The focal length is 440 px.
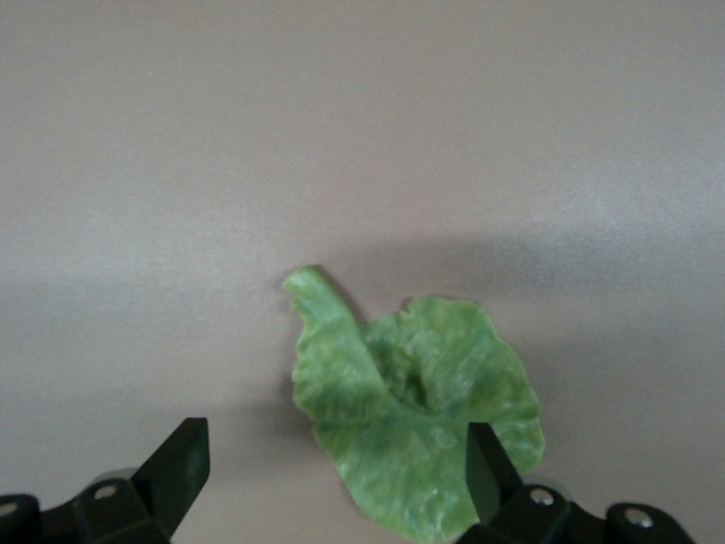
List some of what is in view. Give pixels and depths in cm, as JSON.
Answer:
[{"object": "lettuce", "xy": [408, 410], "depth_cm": 21.0}]

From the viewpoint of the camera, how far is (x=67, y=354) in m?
0.210

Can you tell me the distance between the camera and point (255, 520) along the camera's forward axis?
21.6cm

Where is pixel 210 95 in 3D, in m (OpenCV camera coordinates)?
(-0.075, -0.087, 0.209)

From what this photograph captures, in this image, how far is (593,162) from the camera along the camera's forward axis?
0.709ft

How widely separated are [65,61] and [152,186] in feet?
0.233

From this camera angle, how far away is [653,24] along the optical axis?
21.5 centimetres

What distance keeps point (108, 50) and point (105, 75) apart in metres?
0.012

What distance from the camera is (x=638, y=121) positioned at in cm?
21.6

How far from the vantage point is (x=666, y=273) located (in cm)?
21.9

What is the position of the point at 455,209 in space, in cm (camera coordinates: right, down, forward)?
(4.4, -3.3, 21.5)

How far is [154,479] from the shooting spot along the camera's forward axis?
11.4 centimetres

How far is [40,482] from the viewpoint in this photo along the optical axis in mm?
211

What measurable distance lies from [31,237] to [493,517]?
23.0 centimetres

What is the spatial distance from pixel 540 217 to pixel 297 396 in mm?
146
